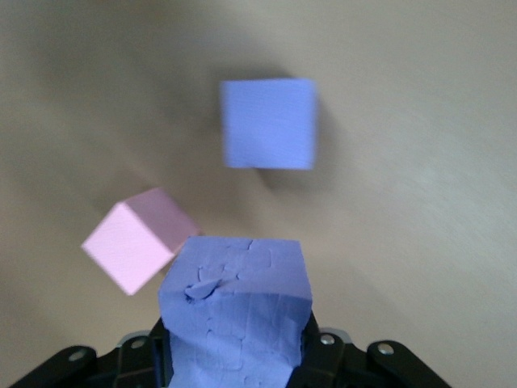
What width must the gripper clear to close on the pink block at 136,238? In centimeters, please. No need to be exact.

8cm

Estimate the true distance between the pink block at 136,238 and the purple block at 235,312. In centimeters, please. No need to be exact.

16cm

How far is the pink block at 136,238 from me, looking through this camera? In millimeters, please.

252mm

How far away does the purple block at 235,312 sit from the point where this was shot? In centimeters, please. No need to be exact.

12cm

